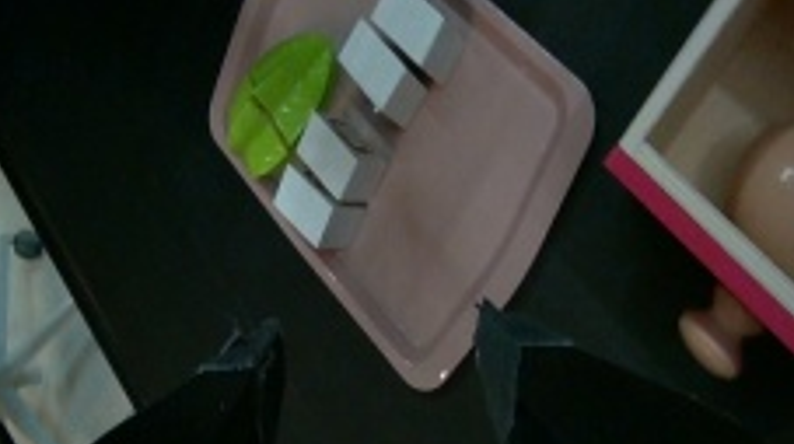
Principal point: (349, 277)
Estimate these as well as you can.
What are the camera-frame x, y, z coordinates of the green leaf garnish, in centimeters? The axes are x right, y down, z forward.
(-4.4, -9.1, 36.1)
